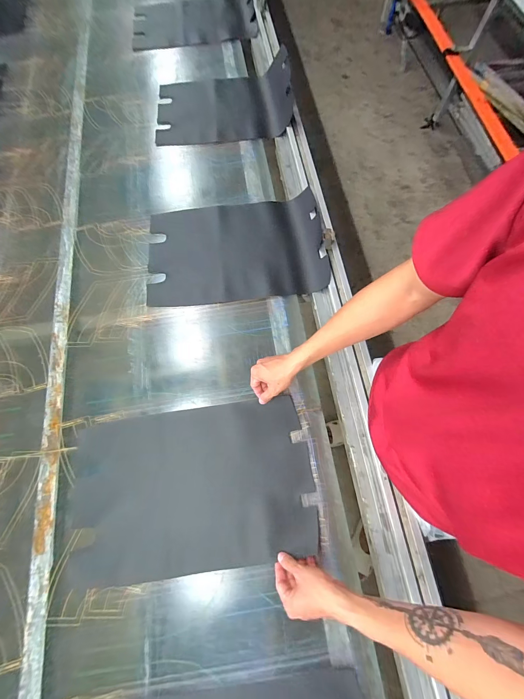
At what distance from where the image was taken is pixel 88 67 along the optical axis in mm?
1053

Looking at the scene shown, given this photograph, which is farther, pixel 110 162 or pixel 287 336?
pixel 110 162

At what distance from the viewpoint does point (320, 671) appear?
19.52 inches

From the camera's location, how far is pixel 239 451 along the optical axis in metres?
0.620

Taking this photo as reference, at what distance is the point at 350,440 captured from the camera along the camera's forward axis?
24.27 inches

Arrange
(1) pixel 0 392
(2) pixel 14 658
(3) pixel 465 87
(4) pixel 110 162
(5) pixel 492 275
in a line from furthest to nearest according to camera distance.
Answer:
(3) pixel 465 87
(4) pixel 110 162
(1) pixel 0 392
(2) pixel 14 658
(5) pixel 492 275

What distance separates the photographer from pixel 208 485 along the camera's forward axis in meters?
0.607

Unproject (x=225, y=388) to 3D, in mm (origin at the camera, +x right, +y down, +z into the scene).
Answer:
(-85, 90, 659)

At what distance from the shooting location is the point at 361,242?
169.3cm

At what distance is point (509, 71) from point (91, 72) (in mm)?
2123

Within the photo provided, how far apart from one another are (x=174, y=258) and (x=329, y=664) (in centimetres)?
90.8

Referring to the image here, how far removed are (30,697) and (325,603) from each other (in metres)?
0.548

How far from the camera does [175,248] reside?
772 millimetres

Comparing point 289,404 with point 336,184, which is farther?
point 336,184

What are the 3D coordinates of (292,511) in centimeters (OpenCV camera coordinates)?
(6.1, 32.6, 57.5)

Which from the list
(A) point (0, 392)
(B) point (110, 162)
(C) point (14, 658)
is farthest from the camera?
(B) point (110, 162)

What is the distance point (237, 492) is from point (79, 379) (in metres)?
0.450

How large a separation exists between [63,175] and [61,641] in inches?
45.59

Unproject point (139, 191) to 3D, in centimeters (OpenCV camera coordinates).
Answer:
(-37.2, -48.1, 86.7)

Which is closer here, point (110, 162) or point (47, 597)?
point (47, 597)

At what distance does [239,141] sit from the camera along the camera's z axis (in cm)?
90.6

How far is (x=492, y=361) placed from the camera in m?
0.233

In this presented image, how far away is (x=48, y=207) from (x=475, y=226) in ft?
3.486
